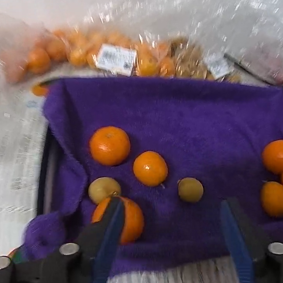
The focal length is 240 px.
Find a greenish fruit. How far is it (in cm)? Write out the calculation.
Location: (190, 190)
Edge pixels: (178, 190), (203, 190)
Size in pixels = 203 - 178 = 25 px
True size ≈ 2.4 cm
Depth = focal length · true size / size in pixels = 240 · 2.4 / 25 = 23.0 cm
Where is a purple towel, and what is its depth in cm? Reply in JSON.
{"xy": [197, 117], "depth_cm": 30.9}
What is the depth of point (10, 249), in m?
0.162
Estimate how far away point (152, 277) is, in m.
0.180
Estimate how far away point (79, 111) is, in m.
0.265
